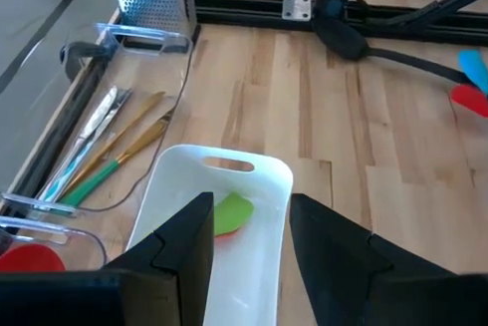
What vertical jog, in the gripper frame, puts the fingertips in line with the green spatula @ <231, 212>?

Shift 13.1 centimetres down.

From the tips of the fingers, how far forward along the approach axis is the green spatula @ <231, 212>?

The green spatula @ <231, 212> is 21.3 centimetres ahead.

